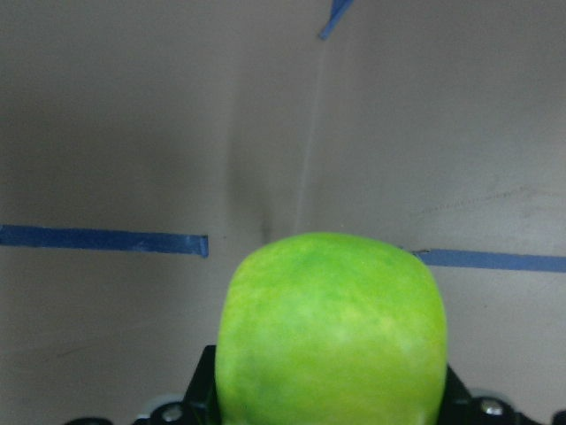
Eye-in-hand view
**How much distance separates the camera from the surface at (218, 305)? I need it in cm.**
Its depth is about 20.9 cm.

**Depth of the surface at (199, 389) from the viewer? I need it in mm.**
The surface at (199, 389) sits about 121 mm away.

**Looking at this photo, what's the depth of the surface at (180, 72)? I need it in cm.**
I'd estimate 17.1 cm.

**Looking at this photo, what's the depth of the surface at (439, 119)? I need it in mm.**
Maybe 196 mm.

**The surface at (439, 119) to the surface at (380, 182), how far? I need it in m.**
roughly 0.040 m

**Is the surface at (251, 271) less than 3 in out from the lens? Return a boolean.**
false

